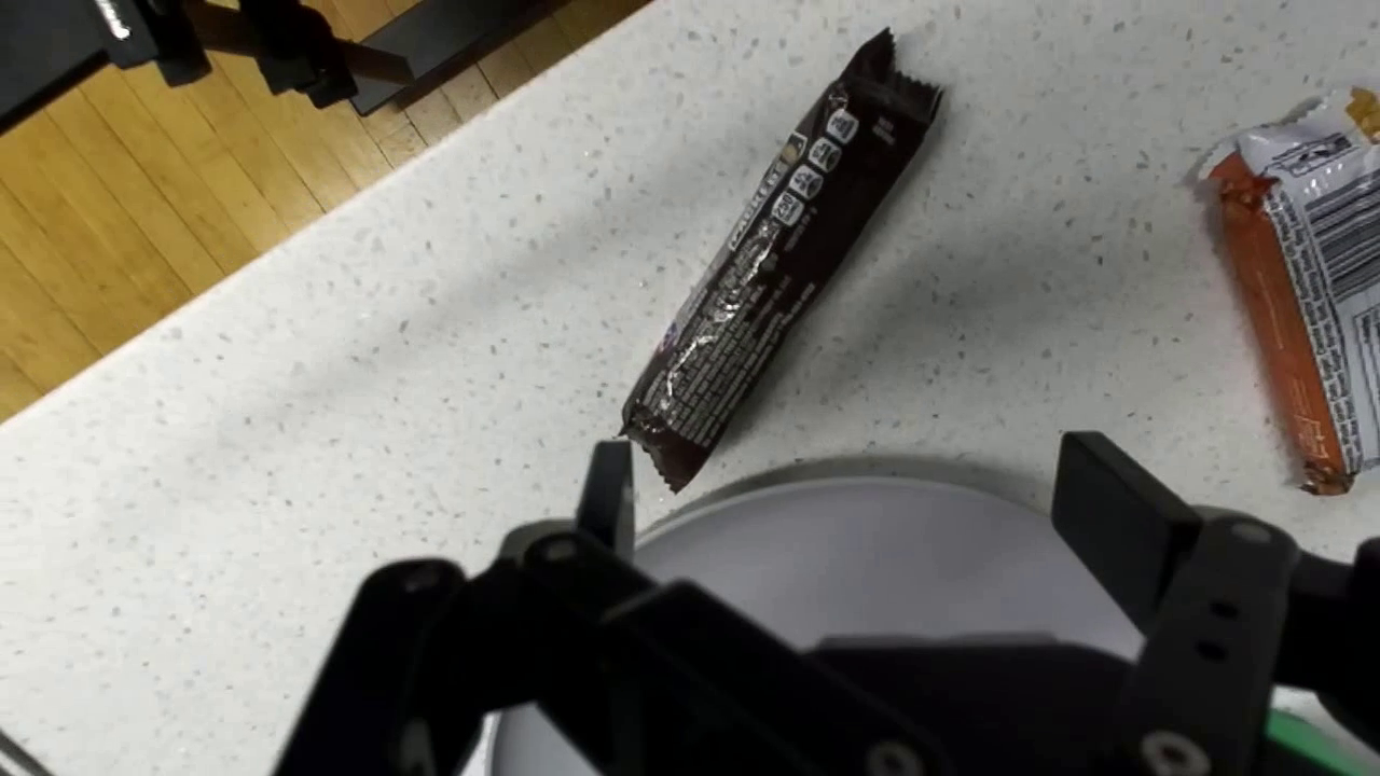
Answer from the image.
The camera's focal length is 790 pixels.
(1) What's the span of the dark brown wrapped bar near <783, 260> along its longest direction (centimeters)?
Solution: 13.2
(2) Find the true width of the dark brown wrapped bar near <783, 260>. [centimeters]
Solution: 3.1
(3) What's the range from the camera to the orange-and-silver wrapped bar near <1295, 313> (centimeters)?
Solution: 22.9
